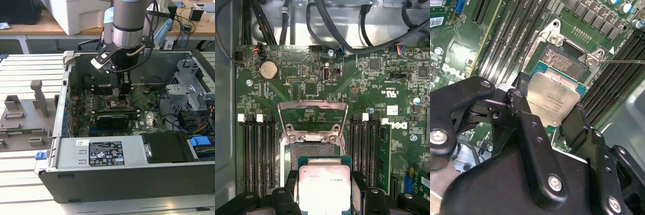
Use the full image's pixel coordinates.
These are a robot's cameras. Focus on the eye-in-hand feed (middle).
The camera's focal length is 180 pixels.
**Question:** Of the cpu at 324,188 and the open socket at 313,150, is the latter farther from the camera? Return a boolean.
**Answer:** True

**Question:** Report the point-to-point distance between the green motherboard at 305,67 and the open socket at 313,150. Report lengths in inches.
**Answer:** ~4 in

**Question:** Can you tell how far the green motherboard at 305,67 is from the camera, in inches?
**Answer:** ~8 in

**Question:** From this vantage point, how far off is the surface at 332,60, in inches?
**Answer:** ~8 in

